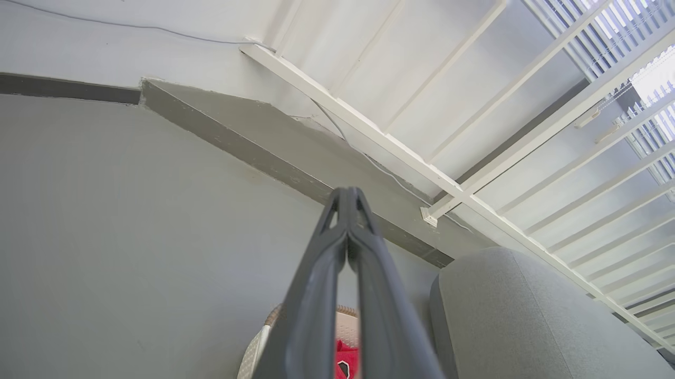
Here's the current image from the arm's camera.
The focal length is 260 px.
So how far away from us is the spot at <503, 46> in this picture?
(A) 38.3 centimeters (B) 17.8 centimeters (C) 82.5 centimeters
(C) 82.5 centimeters
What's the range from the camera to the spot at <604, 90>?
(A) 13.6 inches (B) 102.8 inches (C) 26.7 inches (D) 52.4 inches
(C) 26.7 inches
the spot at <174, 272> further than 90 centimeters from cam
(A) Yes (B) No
(B) No
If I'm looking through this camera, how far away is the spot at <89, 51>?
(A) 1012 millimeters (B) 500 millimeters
(B) 500 millimeters
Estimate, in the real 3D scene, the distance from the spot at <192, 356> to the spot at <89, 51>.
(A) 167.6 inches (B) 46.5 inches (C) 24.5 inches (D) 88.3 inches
(C) 24.5 inches
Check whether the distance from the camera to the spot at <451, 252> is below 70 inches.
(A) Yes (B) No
(A) Yes
